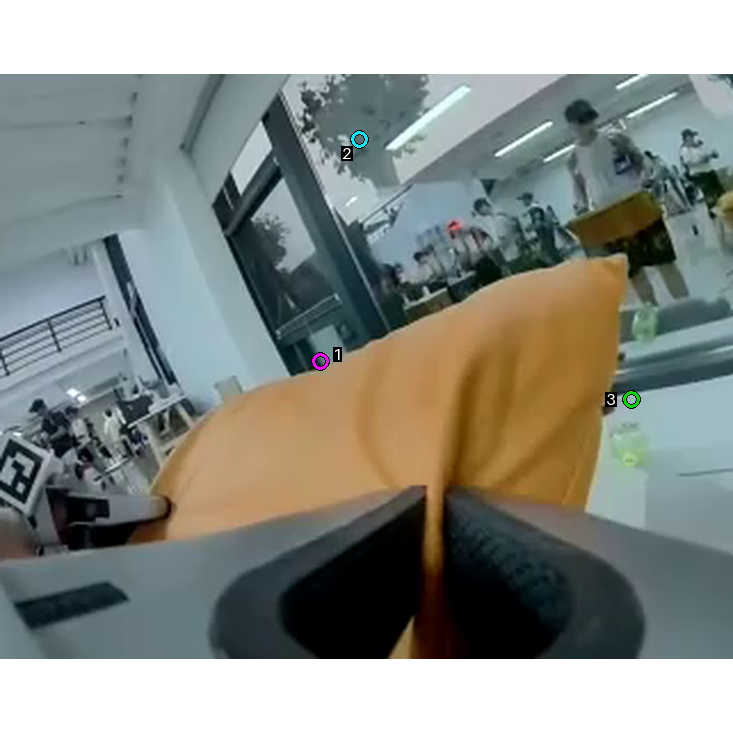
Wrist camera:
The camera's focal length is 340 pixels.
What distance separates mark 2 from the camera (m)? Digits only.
1.43
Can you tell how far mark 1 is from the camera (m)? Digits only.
2.34
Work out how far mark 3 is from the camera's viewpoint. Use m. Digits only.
0.88
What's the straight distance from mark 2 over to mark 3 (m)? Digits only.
1.58
